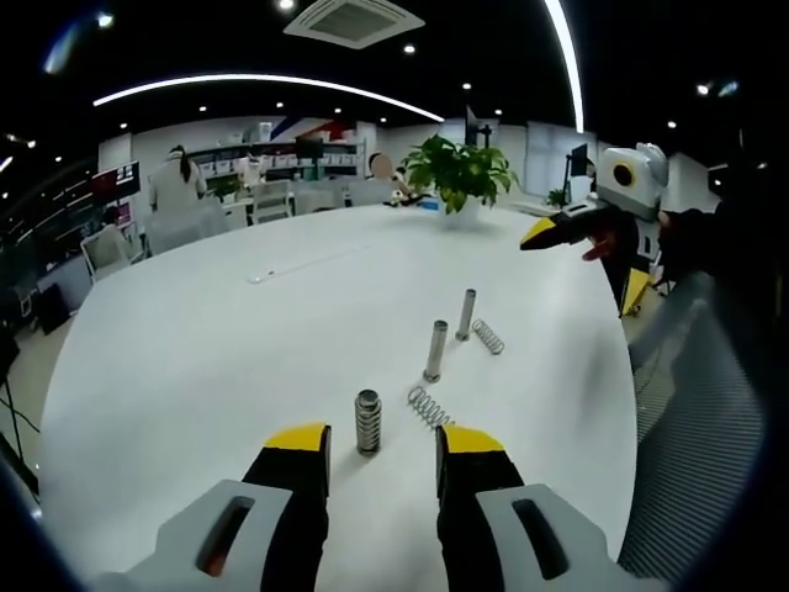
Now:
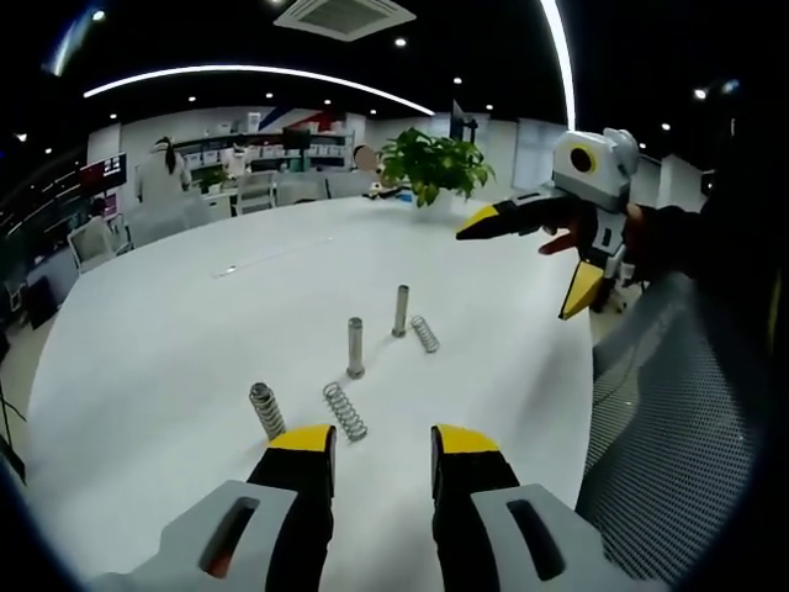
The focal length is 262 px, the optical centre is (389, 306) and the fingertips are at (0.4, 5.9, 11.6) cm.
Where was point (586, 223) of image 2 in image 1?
[625, 232]
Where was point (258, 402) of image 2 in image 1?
[363, 410]
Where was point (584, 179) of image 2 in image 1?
[625, 192]
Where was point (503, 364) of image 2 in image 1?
[560, 363]
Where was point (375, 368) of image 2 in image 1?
[448, 371]
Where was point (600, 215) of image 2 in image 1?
[639, 224]
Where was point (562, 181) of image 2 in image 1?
[605, 194]
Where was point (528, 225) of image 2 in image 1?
[578, 235]
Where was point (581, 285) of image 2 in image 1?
[633, 289]
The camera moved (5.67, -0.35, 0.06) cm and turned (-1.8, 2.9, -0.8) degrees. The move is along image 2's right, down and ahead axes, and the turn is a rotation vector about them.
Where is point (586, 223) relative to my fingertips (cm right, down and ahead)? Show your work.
Match in image 1: (625, 232)
Lens distortion: too large to triangulate
Depth by eye ≈ 19.7 cm
Right of the camera ≈ 19.6 cm
Down from the camera ≈ -8.3 cm
Offset = (right, down, depth) − fingertips = (19.6, -8.3, 19.7) − (0.4, 5.9, 11.6) = (19.2, -14.2, 8.1) cm
Is that point where the fingertips would close? no
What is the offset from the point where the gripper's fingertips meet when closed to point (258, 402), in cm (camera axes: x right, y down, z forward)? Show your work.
Match in image 1: (363, 410)
Lens distortion: too large to triangulate
Depth by eye ≈ 13.4 cm
Right of the camera ≈ -7.8 cm
Down from the camera ≈ 5.7 cm
Offset = (right, down, depth) − fingertips = (-7.8, 5.7, 13.4) − (0.4, 5.9, 11.6) = (-8.2, -0.2, 1.8) cm
Is that point where the fingertips would close? no
